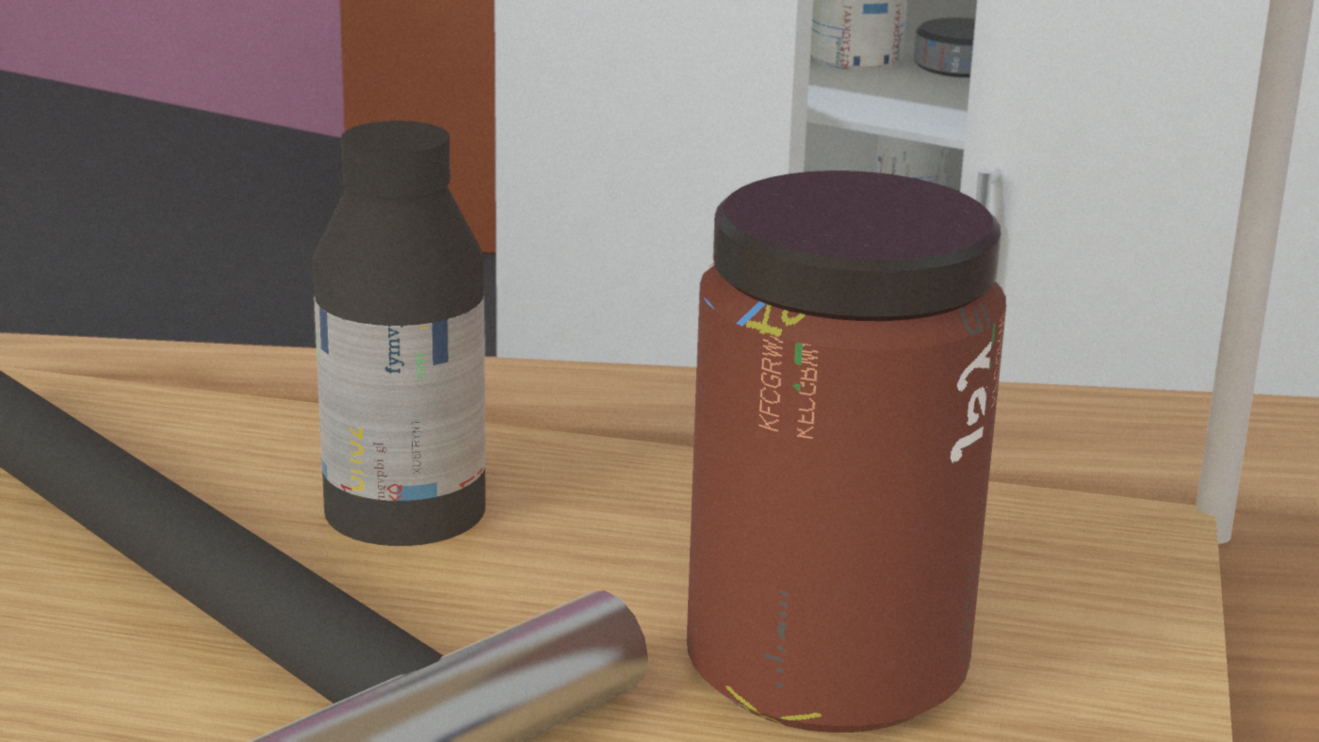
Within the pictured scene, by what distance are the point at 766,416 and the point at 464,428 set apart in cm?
13.9

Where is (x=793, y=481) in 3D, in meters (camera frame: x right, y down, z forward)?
(0.032, 0.026, 0.489)

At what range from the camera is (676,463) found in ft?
2.16

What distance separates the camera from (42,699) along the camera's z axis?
0.53 m

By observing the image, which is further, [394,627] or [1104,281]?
[1104,281]

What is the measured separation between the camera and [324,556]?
59.6 centimetres

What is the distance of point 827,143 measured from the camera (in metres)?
2.02

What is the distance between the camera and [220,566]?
0.54 metres

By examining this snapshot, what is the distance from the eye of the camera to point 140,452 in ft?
2.15

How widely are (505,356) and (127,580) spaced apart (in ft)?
4.42

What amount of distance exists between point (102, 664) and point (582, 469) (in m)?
0.17

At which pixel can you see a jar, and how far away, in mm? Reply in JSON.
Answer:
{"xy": [842, 446], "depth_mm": 482}

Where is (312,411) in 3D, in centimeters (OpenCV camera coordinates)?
(-11.5, 1.4, 68.6)

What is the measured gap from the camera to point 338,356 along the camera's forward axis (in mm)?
585

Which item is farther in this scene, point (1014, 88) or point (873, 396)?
point (1014, 88)

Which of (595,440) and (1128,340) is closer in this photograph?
(595,440)

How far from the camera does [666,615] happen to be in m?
0.57

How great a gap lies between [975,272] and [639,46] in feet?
3.84
